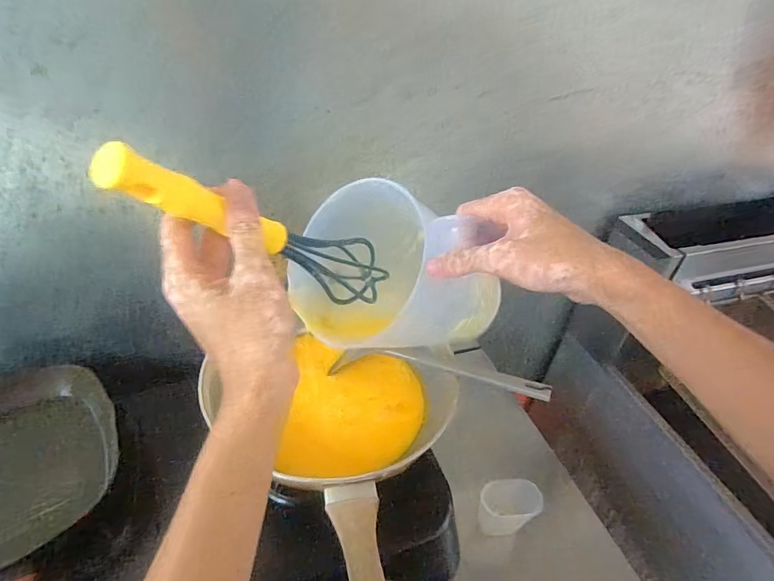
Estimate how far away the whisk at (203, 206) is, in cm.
33.3
